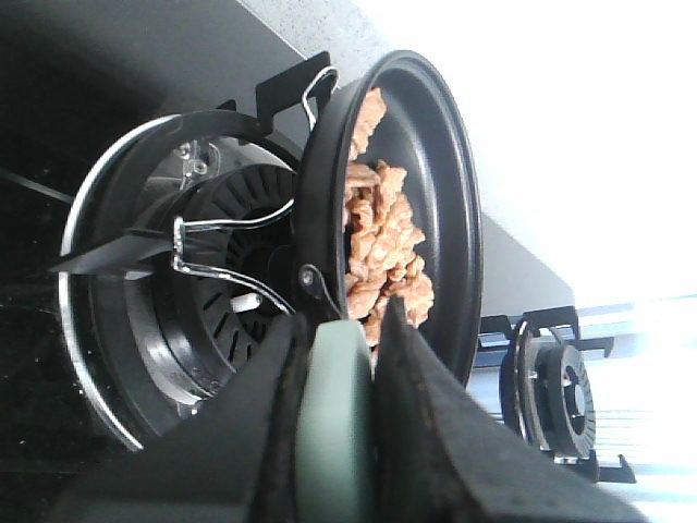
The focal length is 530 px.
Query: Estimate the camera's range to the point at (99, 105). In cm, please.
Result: It's roughly 23.3 cm from the lens.
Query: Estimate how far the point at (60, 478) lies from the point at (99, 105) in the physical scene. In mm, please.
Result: Roughly 149 mm.
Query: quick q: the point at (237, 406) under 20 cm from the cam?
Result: yes
